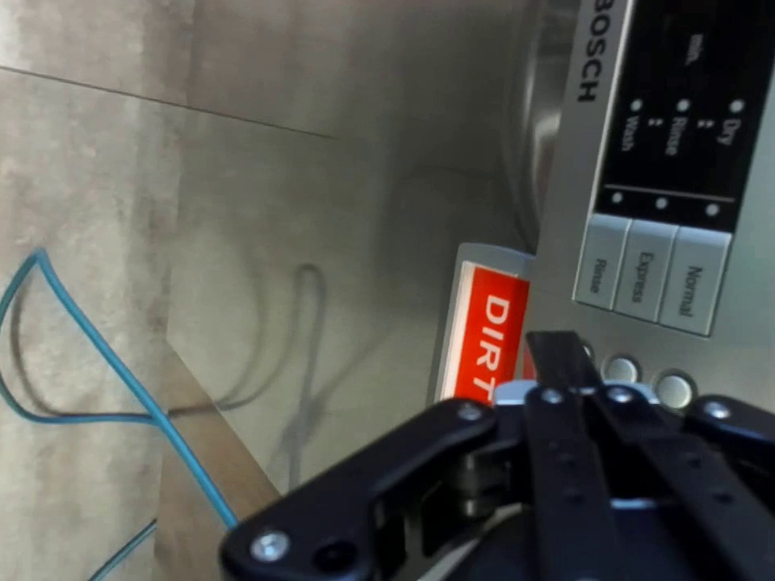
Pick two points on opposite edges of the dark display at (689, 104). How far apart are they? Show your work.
Real size ≈ 4.7 cm
Edge pixels: (618, 90), (760, 119)
Apparent size = √((760 - 618)² + (119 - 90)²) = 145 px
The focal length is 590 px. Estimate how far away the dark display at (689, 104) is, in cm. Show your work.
Distance from the camera = focal length × real size / apparent size = 590 × 4.7 / 145 = 19.1 cm
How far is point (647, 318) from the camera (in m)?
0.192
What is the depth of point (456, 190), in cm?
29.0
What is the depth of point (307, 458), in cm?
42.4
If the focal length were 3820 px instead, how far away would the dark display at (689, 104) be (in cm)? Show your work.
Distance from the camera = focal length × real size / apparent size = 3820 × 4.7 / 145 = 123.8 cm
